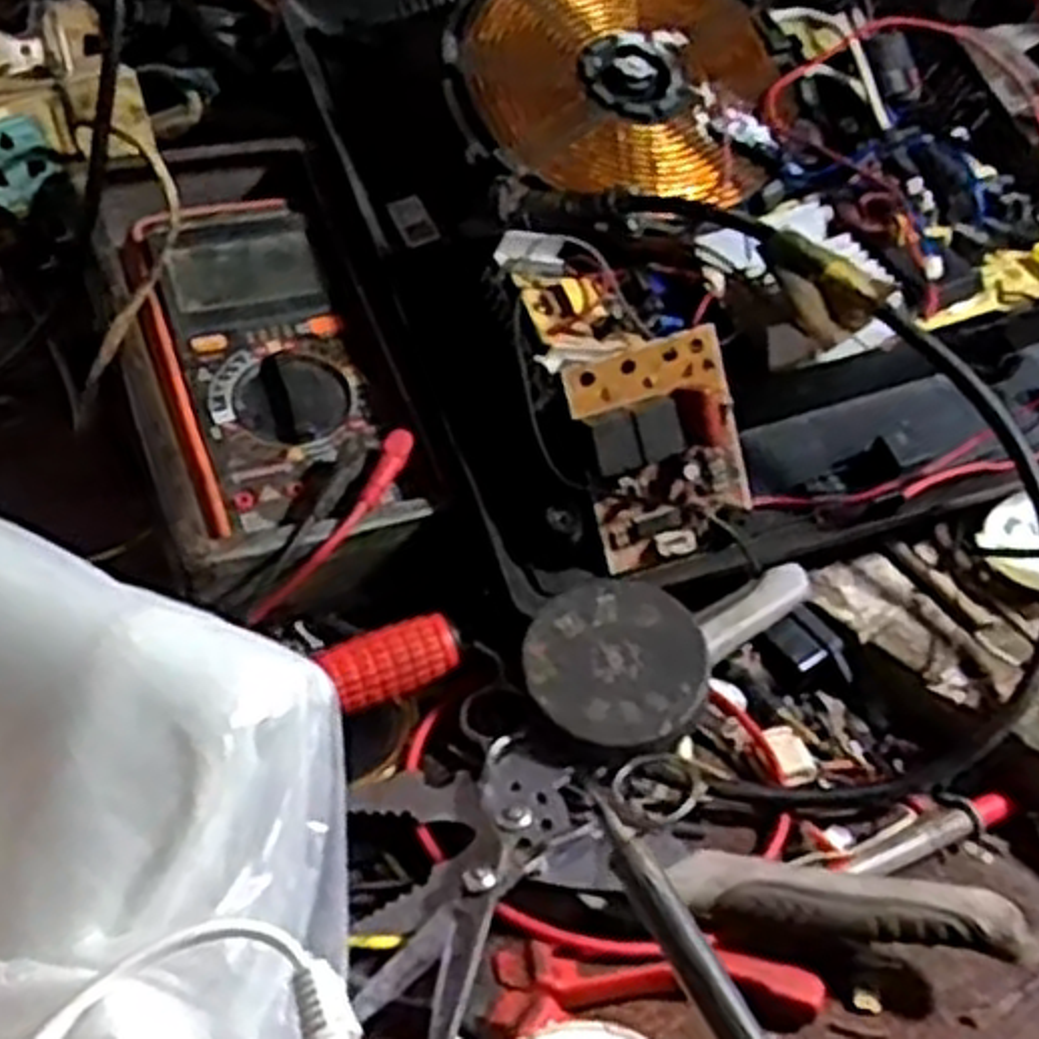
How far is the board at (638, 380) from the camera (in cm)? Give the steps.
Edges: (569, 235), (645, 569)
True span ≈ 12.3 cm
Apparent span = √((645 − 569)² + (569 − 235)²) = 343 px
Focal length ≈ 1230 px
Distance = focal length × true span ÷ apparent span = 1230 × 12.3 ÷ 343 = 44.1 cm
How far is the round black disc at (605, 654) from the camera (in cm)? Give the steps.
Edges: (520, 664), (711, 664)
True span ≈ 5.9 cm
Apparent span = 711 − 520 = 191 px
Distance = focal length × true span ÷ apparent span = 1230 × 5.9 ÷ 191 = 38.0 cm
